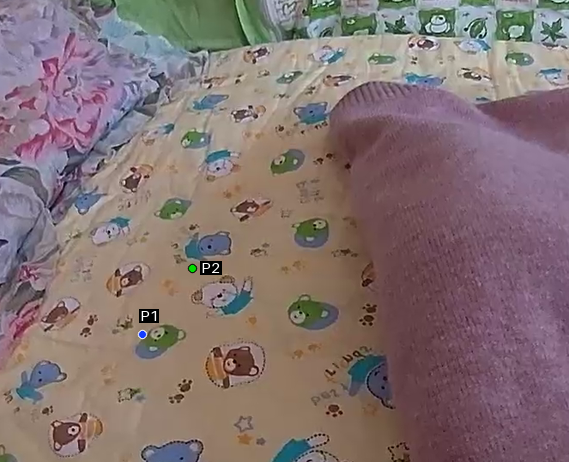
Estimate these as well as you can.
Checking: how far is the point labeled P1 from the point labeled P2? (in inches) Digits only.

2.3

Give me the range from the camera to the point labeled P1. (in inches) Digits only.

11.5

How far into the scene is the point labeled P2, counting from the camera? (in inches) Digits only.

13.1

